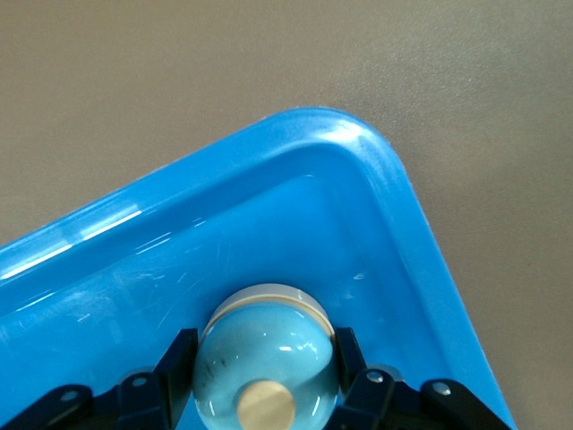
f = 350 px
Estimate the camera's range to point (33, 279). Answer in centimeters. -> I'd estimate 13.8cm.
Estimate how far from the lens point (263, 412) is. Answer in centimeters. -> Its depth is about 11.9cm.
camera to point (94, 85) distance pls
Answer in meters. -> Estimated at 0.156m.
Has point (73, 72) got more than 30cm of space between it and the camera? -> no
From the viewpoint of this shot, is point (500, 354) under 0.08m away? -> no
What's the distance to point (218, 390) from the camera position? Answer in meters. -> It's 0.123m away.
